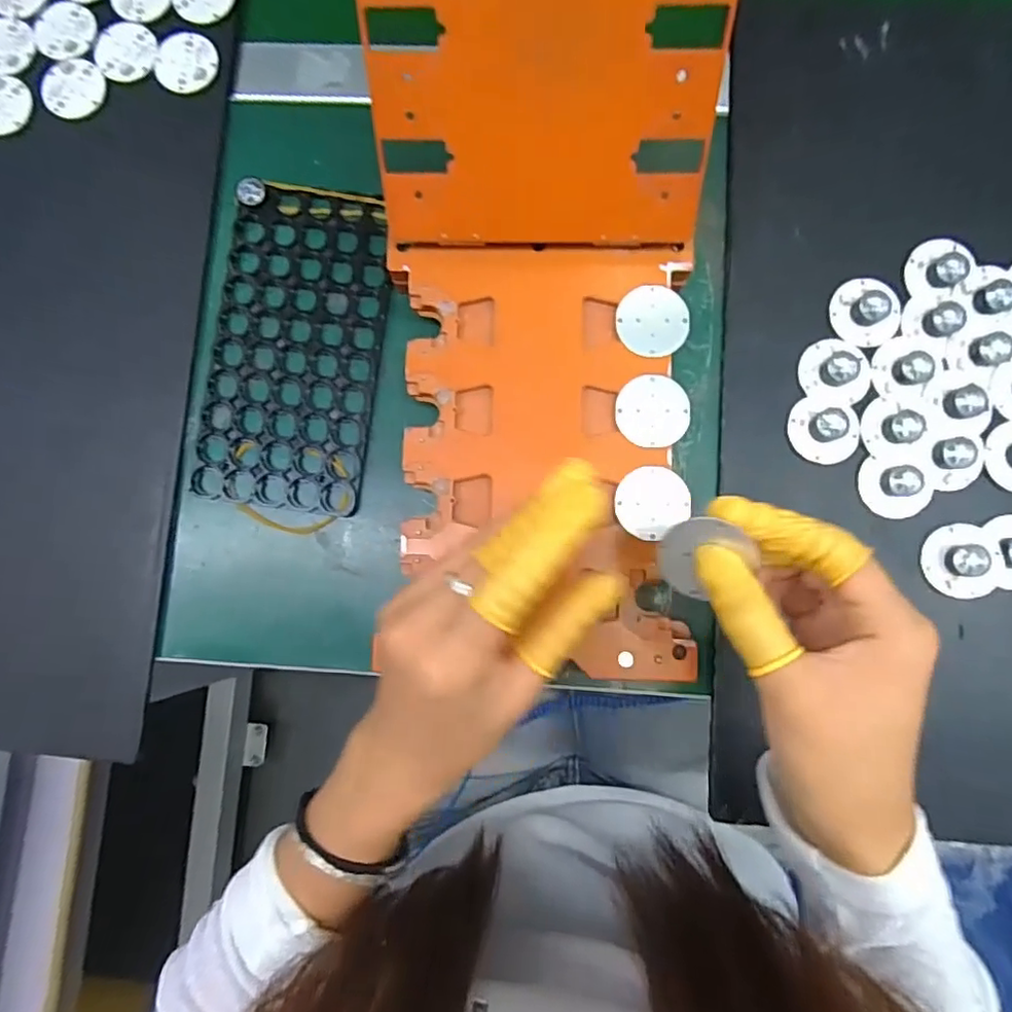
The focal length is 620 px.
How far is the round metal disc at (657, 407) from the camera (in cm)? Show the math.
Endpoints: (614, 411), (690, 411)
Physical size ≈ 4.1 cm
Apparent size = 690 − 614 = 76 px
Distance = focal length × physical size ÷ apparent size = 620 × 4.1 ÷ 76 = 33.4 cm
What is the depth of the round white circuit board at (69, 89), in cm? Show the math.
Endpoints: (40, 89), (107, 89)
Physical size ≈ 4.2 cm
Apparent size = 107 − 40 = 67 px
Distance = focal length × physical size ÷ apparent size = 620 × 4.2 ÷ 67 = 38.9 cm
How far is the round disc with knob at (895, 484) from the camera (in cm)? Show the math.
Endpoints: (856, 485), (934, 485)
Physical size ≈ 4.3 cm
Apparent size = 934 − 856 = 78 px
Distance = focal length × physical size ÷ apparent size = 620 × 4.3 ÷ 78 = 34.2 cm
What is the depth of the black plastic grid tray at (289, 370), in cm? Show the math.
Endpoints: (322, 191), (270, 509)
Physical size ≈ 19.4 cm
Apparent size = √((322 − 270)² + (509 − 191)²) = 322 px
Distance = focal length × physical size ÷ apparent size = 620 × 19.4 ÷ 322 = 37.4 cm
